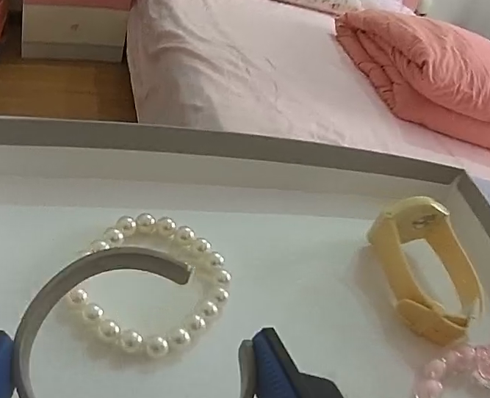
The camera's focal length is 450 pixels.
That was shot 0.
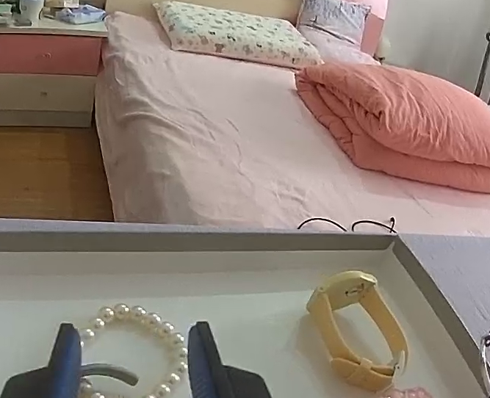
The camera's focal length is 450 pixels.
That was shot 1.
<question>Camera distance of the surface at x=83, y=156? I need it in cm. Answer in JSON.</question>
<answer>{"estimate_cm": 167.8}</answer>
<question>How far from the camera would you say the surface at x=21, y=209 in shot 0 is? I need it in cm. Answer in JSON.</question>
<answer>{"estimate_cm": 19.1}</answer>
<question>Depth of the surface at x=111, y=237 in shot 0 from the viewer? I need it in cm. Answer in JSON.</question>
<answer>{"estimate_cm": 19.1}</answer>
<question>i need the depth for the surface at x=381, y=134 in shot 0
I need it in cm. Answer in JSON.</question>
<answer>{"estimate_cm": 109.1}</answer>
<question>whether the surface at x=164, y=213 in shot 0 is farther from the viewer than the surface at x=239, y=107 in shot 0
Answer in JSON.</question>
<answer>{"estimate": false}</answer>
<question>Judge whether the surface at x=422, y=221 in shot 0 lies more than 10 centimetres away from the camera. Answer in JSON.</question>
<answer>{"estimate": true}</answer>
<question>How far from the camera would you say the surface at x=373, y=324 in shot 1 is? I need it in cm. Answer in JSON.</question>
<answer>{"estimate_cm": 31.5}</answer>
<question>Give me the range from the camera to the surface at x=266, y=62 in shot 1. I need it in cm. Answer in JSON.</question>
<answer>{"estimate_cm": 179.8}</answer>
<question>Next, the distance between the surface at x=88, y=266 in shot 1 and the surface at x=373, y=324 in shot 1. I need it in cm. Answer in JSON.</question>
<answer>{"estimate_cm": 20.5}</answer>
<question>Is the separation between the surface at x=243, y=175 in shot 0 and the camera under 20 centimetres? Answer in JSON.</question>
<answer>{"estimate": false}</answer>
